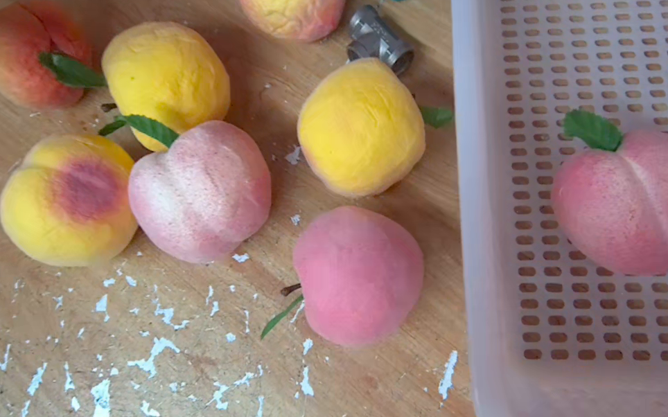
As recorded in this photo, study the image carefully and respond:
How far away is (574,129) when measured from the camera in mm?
236

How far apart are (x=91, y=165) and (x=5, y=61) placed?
10.4 centimetres

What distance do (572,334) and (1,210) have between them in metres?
0.34

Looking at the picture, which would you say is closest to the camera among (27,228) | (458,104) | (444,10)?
(458,104)

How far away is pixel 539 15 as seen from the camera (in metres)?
0.34

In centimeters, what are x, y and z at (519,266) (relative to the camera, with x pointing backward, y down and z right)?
(-29.1, 3.5, 12.0)

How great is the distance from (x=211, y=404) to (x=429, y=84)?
25.3cm

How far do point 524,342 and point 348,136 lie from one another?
0.16 m

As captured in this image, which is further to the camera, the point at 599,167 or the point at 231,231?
the point at 231,231

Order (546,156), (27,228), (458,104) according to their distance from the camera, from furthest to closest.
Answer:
(546,156) > (27,228) > (458,104)

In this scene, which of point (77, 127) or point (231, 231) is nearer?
point (231, 231)

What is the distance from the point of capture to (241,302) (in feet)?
1.03

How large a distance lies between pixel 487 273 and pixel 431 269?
0.358 feet

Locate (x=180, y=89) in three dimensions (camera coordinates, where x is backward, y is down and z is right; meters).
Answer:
(-0.290, -0.066, -0.091)

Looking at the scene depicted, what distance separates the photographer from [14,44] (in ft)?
1.06

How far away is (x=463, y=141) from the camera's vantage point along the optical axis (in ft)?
0.69

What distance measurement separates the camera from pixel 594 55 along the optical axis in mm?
324

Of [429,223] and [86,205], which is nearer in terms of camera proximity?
[86,205]

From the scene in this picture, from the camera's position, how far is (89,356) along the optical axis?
1.049 ft

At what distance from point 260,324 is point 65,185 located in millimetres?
137

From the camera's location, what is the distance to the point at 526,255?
0.29 metres

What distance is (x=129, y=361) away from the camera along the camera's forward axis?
315 mm

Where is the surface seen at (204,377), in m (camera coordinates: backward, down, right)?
(-0.304, 0.103, -0.083)
